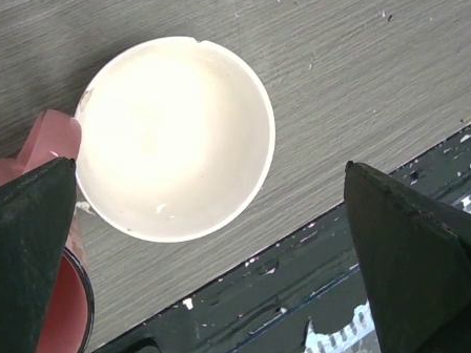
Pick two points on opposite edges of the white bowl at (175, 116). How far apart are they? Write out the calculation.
Physical size ≈ 11.4 cm
Edge pixels: (174, 37), (177, 241)
Size in the image = √((177 − 174)² + (241 − 37)²) = 204 px
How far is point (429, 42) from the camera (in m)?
0.382
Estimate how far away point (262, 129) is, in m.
0.272
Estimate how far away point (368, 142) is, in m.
0.374
